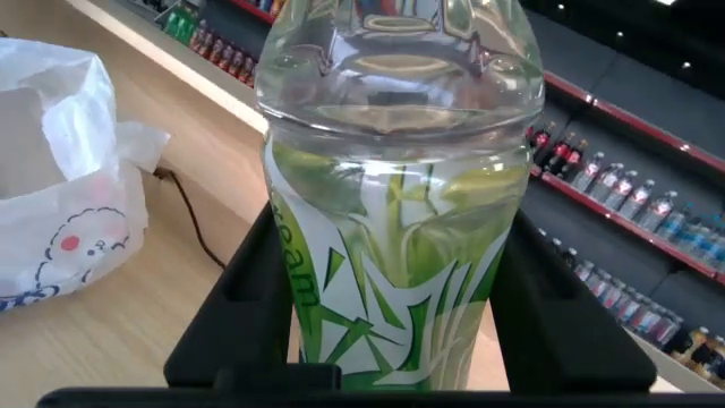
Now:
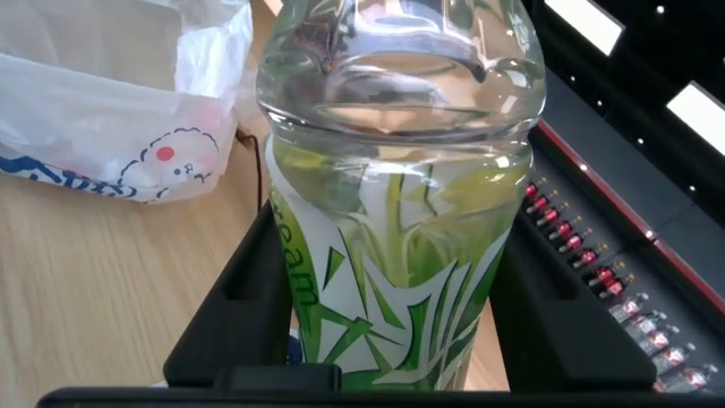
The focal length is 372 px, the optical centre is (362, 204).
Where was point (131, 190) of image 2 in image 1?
[54, 289]
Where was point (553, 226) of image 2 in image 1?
hidden
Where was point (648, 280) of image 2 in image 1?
[601, 138]
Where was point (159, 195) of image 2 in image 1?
[84, 280]
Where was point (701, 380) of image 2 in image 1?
[668, 206]
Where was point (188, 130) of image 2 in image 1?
[82, 214]
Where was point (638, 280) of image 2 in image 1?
[592, 141]
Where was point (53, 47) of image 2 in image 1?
out of view
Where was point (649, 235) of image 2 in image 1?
[589, 96]
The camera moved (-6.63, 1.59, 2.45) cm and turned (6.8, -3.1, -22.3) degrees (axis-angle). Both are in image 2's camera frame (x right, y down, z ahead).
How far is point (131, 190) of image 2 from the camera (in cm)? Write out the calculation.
Match in image 1: (54, 289)
Lens distortion: small
Without the rotation = (54, 289) rotated by (-6.8, 3.1, 22.3) degrees = (65, 213)
Parallax in x = 65 − 131 = -66 px
Pixels from centre = 65 − 362 = -297 px
Depth = (focal length × move right − pixels from centre × move ahead) / parallax = (372 × (-6.63) − (-297) × 2.45) / (-66) = (-2466.36 − (-727.65)) / (-66) = -1738.71 / (-66) = 26.3 cm
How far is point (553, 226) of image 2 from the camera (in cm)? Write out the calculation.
Match in image 1: hidden, so can't triangulate
Depth by eye ≈ 178.4 cm
